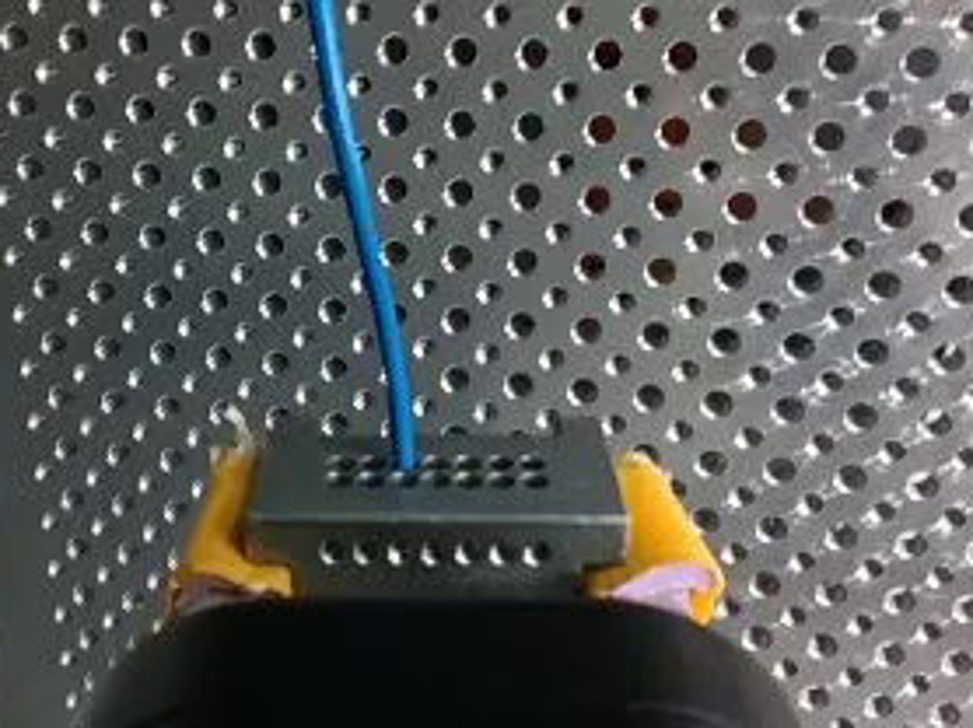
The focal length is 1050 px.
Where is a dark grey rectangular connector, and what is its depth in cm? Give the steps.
Pixel: (491, 523)
Edge pixels: (250, 509), (624, 509)
Apparent size = 624 - 250 = 374 px
Physical size ~ 4.0 cm
Depth = focal length * physical size / apparent size = 1050 * 4.0 / 374 = 11.2 cm
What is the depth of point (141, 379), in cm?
36.3
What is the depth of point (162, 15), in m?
0.31
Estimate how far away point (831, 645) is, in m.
0.34
